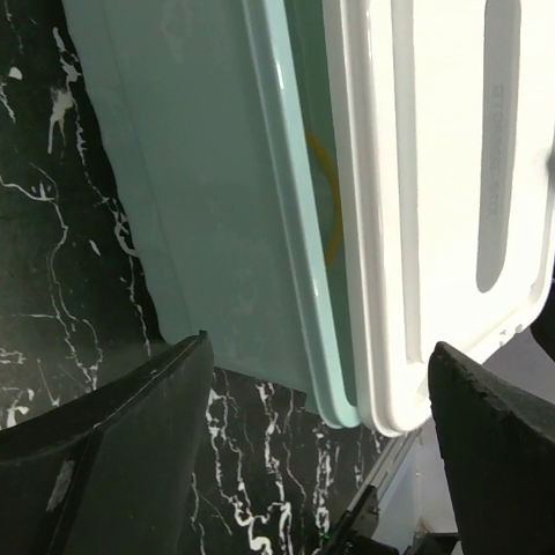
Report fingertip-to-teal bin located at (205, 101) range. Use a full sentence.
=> Measured at the fingertips, my distance to the teal bin is 128 millimeters.
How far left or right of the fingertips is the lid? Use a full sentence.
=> The off-center distance of the lid from the gripper centerline is 69 millimeters right.
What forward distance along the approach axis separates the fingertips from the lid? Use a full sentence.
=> Along the tool axis, the lid sits beyond the tool tip by 164 millimeters.
